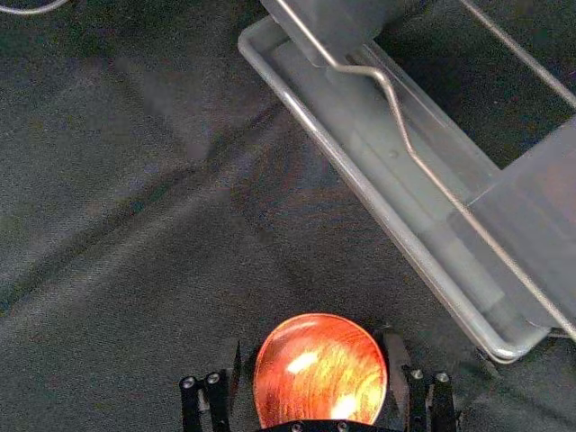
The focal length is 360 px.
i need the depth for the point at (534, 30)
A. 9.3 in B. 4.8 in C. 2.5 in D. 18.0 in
A

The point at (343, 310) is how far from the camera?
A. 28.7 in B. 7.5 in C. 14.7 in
B

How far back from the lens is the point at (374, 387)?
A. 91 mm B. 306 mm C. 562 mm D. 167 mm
D

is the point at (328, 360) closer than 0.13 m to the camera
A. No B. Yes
A

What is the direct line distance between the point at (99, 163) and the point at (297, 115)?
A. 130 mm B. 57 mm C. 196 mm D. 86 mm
A

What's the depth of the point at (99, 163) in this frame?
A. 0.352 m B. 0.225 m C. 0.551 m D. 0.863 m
B

